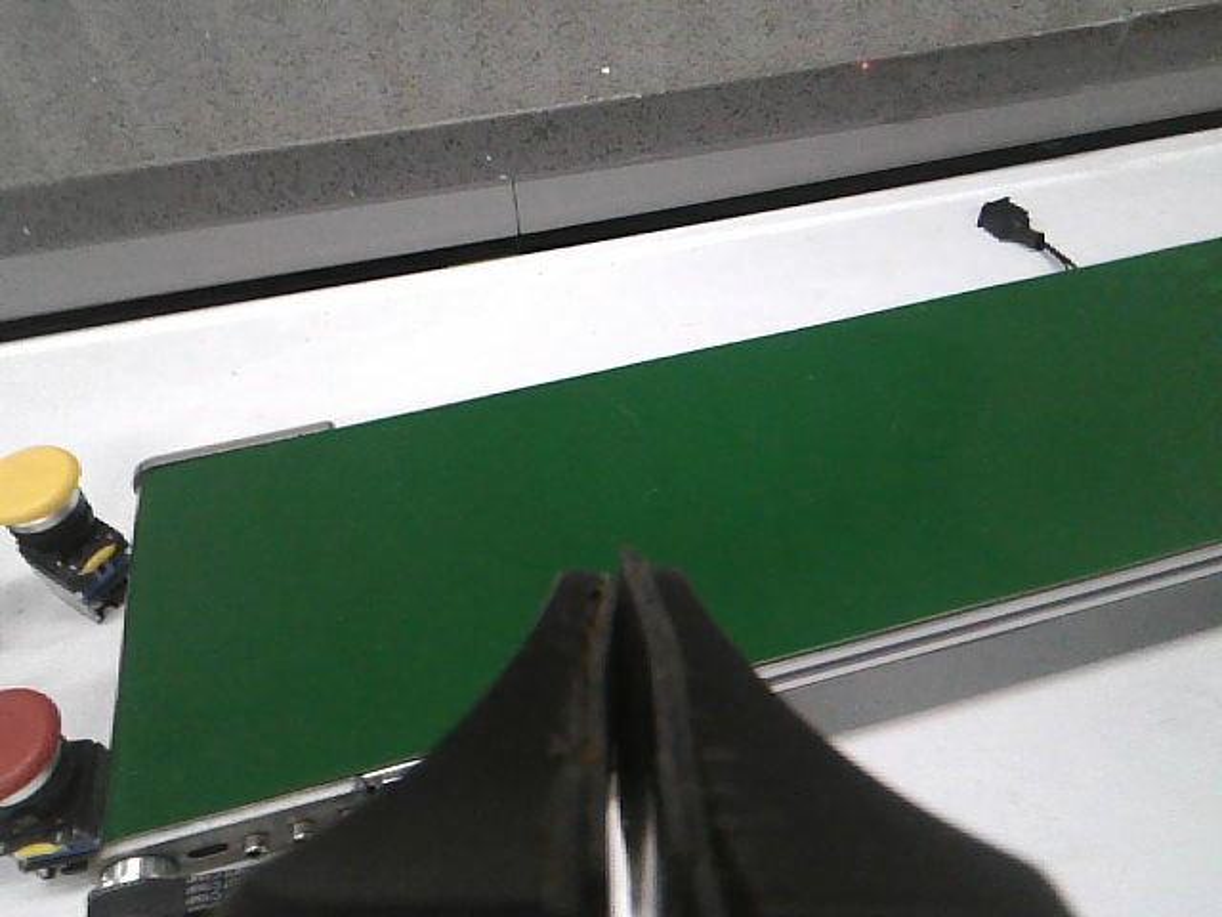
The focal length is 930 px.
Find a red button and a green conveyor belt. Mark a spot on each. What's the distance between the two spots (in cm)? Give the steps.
Red button: pixel (27, 711), depth ~ 29.8 cm
Green conveyor belt: pixel (846, 478), depth ~ 35.7 cm
Offset across the image ~ 28.3 cm
Depth offset = 35.7 - 29.8 = 5.9 cm
Distance = sqrt(offset across the image**2 + depth offset**2) = sqrt(28.3**2 + 5.9**2) = 28.9 cm
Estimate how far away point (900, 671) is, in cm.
33.4
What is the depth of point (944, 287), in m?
0.532
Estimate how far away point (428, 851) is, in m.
0.061
